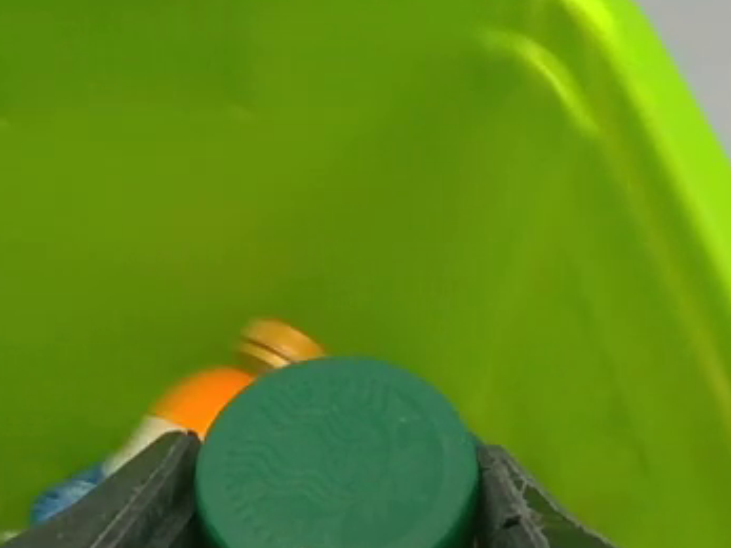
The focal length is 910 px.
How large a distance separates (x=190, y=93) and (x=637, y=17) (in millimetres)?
133

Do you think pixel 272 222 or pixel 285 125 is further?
pixel 272 222

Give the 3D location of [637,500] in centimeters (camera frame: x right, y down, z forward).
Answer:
(7.3, 6.1, 23.9)

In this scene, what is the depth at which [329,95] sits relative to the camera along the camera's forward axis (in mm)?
295

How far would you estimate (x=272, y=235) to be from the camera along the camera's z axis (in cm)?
33.7

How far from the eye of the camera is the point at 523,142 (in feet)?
0.96

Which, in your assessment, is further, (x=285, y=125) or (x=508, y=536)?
(x=285, y=125)

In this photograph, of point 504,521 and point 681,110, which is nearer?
point 504,521

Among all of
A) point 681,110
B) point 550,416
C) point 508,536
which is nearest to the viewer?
point 508,536

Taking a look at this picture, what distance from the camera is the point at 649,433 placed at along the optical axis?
23.3 centimetres

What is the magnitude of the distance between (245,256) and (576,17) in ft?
0.48

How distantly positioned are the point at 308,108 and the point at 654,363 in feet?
0.44

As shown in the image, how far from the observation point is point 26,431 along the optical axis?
1.263ft

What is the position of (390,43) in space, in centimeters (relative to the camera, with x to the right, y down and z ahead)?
(0.8, -6.9, 28.2)

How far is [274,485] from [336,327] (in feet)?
0.85

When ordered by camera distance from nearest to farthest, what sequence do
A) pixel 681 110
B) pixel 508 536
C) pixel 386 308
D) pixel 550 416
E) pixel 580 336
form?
pixel 508 536 < pixel 681 110 < pixel 580 336 < pixel 550 416 < pixel 386 308

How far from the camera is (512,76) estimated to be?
28.6 cm

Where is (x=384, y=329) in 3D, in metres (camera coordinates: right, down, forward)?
(0.008, 0.024, 0.379)

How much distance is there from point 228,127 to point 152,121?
0.02m

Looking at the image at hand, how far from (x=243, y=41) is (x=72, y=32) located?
4.8 cm

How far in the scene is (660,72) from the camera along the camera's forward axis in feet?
0.81

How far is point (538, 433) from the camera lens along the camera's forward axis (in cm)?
30.6

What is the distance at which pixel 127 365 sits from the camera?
1.224ft
